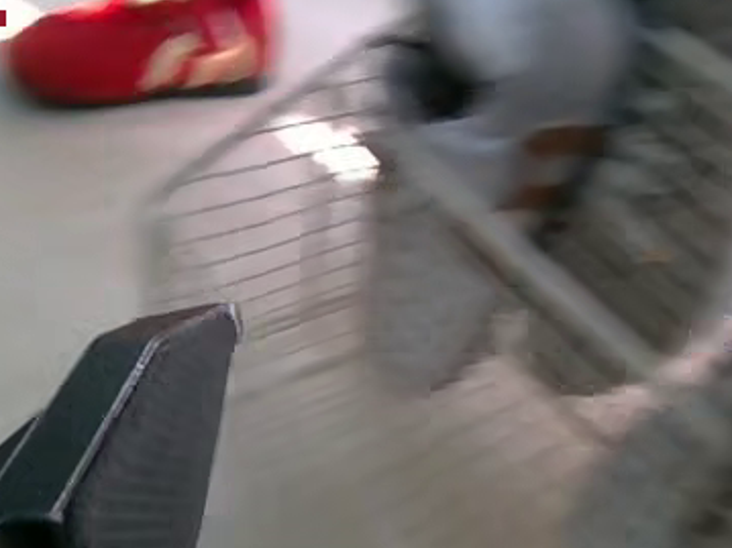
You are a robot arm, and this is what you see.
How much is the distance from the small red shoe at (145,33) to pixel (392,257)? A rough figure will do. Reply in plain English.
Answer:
A string stretched from the small red shoe at (145,33) to pixel (392,257) would measure 26 centimetres.
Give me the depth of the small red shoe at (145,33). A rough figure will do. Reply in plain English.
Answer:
The small red shoe at (145,33) sits 45 centimetres from the camera.
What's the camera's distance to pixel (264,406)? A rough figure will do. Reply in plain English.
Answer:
Seen from the camera, pixel (264,406) lies at a depth of 33 centimetres.
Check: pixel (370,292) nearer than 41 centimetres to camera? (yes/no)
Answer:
yes
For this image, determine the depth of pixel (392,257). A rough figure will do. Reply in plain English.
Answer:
The distance from the camera to pixel (392,257) is 27 centimetres.
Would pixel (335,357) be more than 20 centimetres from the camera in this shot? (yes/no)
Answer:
yes
